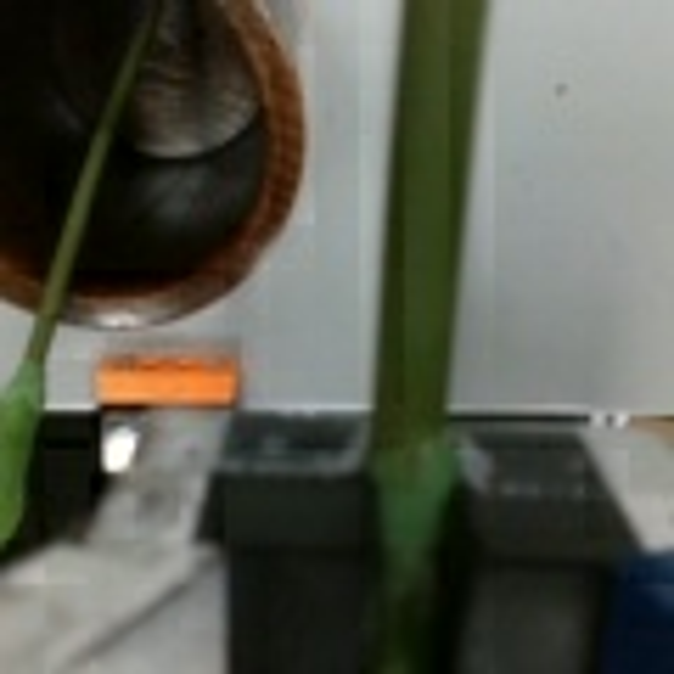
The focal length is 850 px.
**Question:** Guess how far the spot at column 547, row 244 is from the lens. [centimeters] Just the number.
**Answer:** 36.0

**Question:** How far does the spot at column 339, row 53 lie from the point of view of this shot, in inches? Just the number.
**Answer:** 12.5

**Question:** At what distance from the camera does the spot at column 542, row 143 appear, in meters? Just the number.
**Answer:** 0.339

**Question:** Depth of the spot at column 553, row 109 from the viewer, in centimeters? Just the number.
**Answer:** 33.3

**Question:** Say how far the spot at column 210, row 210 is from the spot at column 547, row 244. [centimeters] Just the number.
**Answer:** 16.8

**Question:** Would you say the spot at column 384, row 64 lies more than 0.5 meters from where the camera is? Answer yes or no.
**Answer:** No

